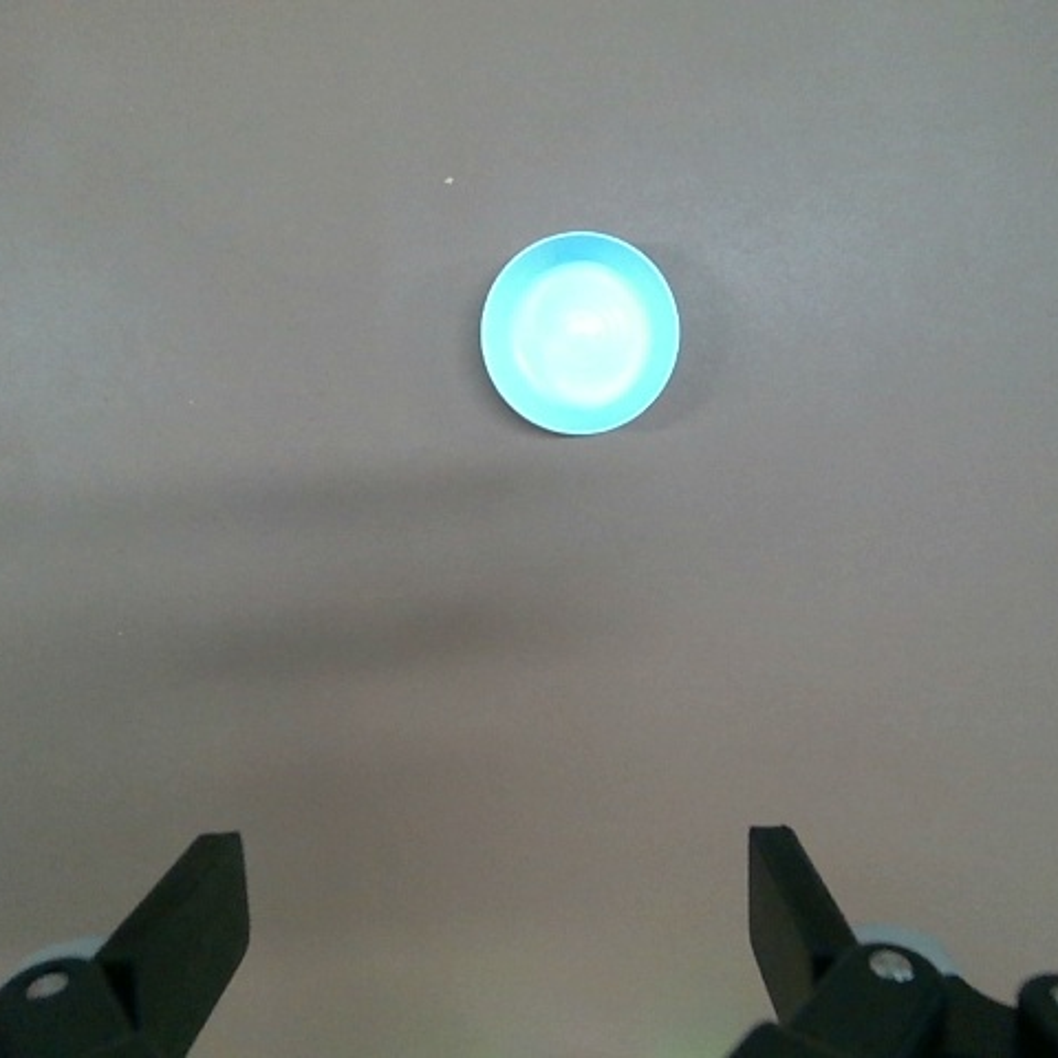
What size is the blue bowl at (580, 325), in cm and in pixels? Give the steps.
Actual span ≈ 12.4 cm
Edges: (579, 232), (579, 433)
Span in the image = 433 − 232 = 201 px
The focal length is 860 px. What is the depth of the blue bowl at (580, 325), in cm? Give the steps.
Distance from the camera = focal length × actual span ÷ span in the image = 860 × 12.4 ÷ 201 = 53.1 cm
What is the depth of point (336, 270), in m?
0.552
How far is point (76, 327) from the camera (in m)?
0.565
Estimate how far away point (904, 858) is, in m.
0.613
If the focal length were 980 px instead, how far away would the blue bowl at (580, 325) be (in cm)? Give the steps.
Distance from the camera = focal length × actual span ÷ span in the image = 980 × 12.4 ÷ 201 = 60.5 cm
